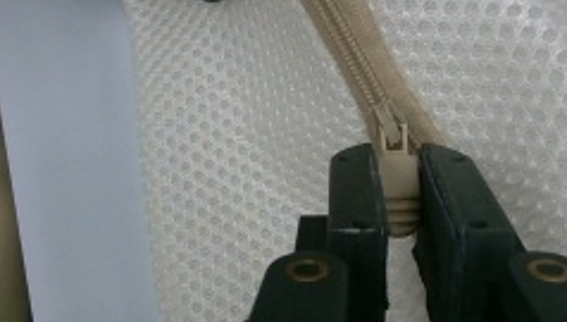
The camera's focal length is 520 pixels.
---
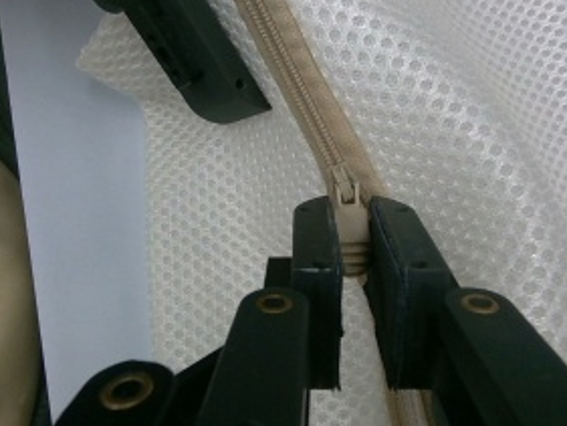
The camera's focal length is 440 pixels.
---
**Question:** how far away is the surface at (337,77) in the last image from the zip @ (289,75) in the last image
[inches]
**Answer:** 0.5 inches

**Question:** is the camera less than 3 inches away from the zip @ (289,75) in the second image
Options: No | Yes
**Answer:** No

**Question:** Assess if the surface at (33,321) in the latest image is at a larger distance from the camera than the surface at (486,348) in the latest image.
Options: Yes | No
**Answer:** Yes

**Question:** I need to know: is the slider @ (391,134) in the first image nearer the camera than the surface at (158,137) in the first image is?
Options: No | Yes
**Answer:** Yes

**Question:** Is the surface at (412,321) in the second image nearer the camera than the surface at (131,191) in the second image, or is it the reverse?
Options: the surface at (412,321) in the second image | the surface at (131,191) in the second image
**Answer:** the surface at (412,321) in the second image

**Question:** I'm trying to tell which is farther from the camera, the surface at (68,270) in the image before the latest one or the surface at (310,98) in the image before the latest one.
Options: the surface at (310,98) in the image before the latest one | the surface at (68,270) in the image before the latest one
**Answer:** the surface at (68,270) in the image before the latest one

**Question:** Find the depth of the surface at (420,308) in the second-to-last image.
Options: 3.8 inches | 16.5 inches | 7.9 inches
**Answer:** 3.8 inches

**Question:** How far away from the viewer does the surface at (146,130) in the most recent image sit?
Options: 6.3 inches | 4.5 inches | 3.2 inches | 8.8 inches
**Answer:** 6.3 inches

